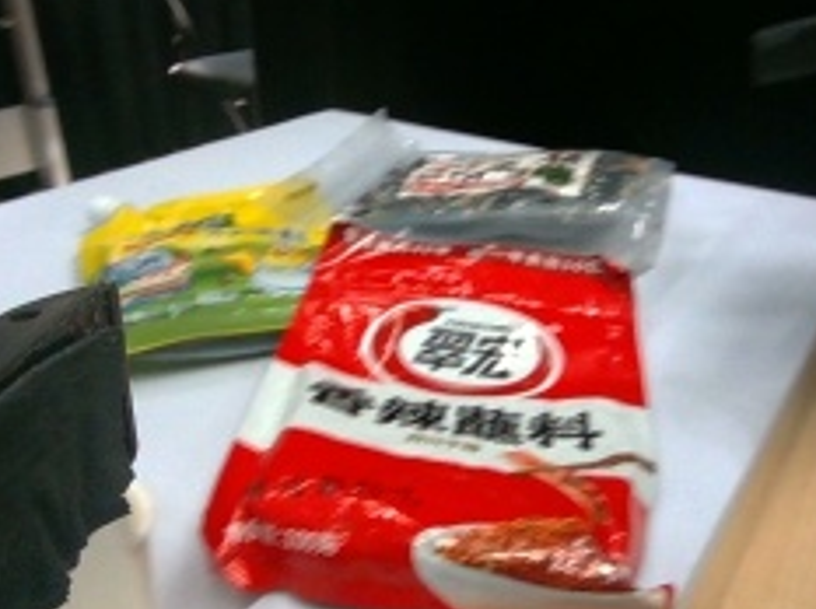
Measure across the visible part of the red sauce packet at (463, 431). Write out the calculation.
Actual size ~ 14.7 cm
Endpoints: (255, 404), (654, 456)
Size in pixels = sqrt((654 - 255)**2 + (456 - 404)**2) = 402 px
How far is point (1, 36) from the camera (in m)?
1.722
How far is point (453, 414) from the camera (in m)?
0.292
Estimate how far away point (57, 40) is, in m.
2.005
